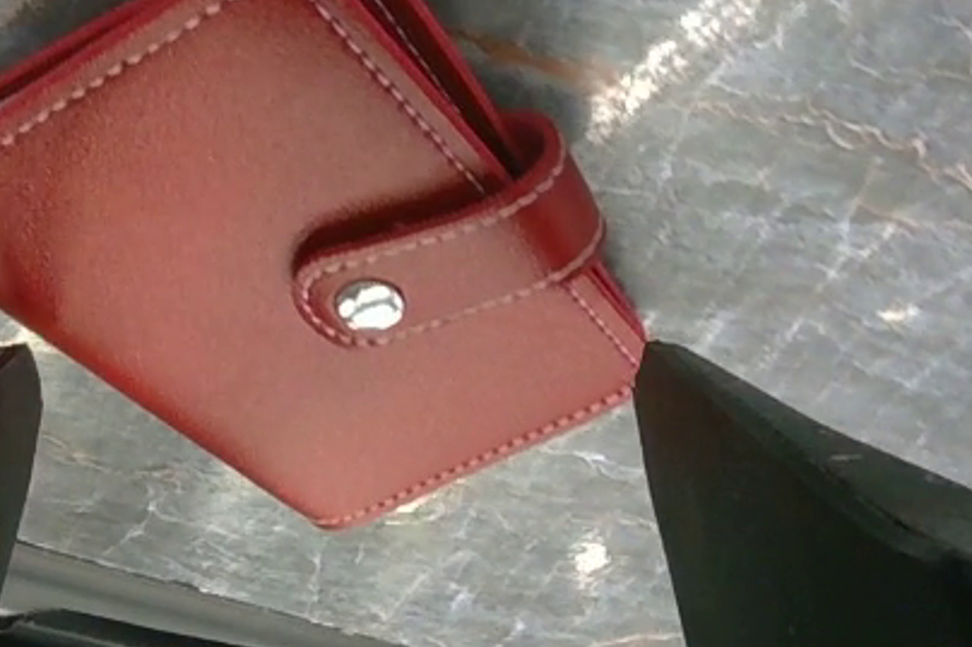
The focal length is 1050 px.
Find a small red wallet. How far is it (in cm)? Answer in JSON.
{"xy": [236, 191], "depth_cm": 13.6}
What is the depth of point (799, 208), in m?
0.167
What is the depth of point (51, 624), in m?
0.264
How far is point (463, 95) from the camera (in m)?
0.139
